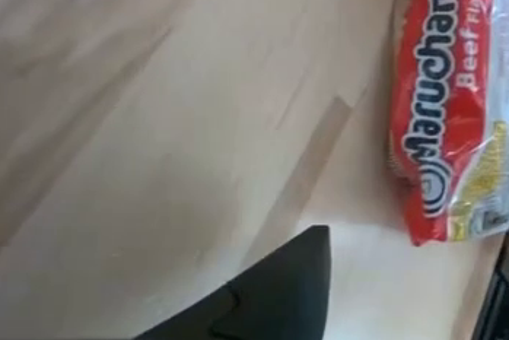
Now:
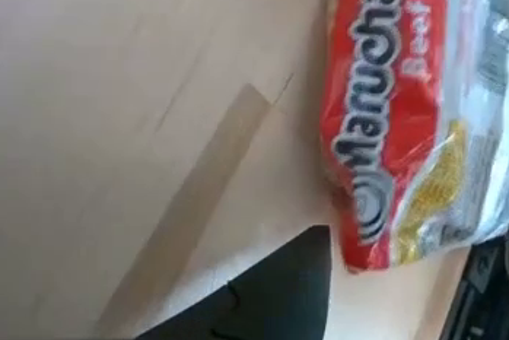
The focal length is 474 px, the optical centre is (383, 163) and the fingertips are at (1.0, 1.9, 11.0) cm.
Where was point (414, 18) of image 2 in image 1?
[465, 42]
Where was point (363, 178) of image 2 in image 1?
[428, 166]
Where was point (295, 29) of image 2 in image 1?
[369, 52]
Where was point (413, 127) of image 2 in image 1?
[465, 127]
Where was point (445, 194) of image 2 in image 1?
[489, 184]
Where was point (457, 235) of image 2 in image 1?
[495, 221]
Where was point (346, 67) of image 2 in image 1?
[411, 81]
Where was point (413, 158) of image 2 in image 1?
[465, 152]
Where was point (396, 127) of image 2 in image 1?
[451, 127]
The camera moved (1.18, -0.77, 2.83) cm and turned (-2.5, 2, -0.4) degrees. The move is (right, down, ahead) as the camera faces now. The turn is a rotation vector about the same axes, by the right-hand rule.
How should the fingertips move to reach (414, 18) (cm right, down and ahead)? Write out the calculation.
Same point in image 1: (465, 42)
Lens distortion: small
Without the rotation = (465, 42) rotated by (2.5, -2, 0.4) degrees = (450, 21)
Parallax in x = 450 − 414 = 36 px
Pixels from centre = 450 − 383 = 67 px
Depth = (focal length × move right − pixels from centre × move ahead) ÷ parallax = (474 × 1.18 − 67 × 2.83) ÷ 36 = (559.32 − 189.61) ÷ 36 = 369.71 ÷ 36 = 10.3 cm
Right of the camera = (x − centre x) × depth ÷ focal length = (414 − 383) × 10.3 ÷ 474 = 0.7 cm
Down from the camera = (y − centre y) × depth ÷ focal length = (18 − 163) × 10.3 ÷ 474 = -3.2 cm
From the fingertips = (right, down, depth) − fingertips = (0.7, -3.2, 10.3) − (1.0, 1.9, 11.0) = (-0.3, -5.1, -0.7) cm
Is that point where the fingertips would close? no
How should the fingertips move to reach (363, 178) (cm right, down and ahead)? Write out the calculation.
Same point in image 1: (428, 166)
Lens distortion: small
Without the rotation = (428, 166) rotated by (2.5, -2, 0.4) degrees = (411, 146)
Parallax in x = 411 − 363 = 48 px
Pixels from centre = 411 − 383 = 28 px
Depth = (focal length × move right − pixels from centre × move ahead) ÷ parallax = (474 × 1.18 − 28 × 2.83) ÷ 48 = (559.32 − 79.24) ÷ 48 = 480.08 ÷ 48 = 10.0 cm
Right of the camera = (x − centre x) × depth ÷ focal length = (363 − 383) × 10.0 ÷ 474 = -0.4 cm
Down from the camera = (y − centre y) × depth ÷ focal length = (178 − 163) × 10.0 ÷ 474 = 0.3 cm
From the fingertips = (right, down, depth) − fingertips = (-0.4, 0.3, 10.0) − (1.0, 1.9, 11.0) = (-1.4, -1.6, -1.0) cm
Is that point where the fingertips would close? no
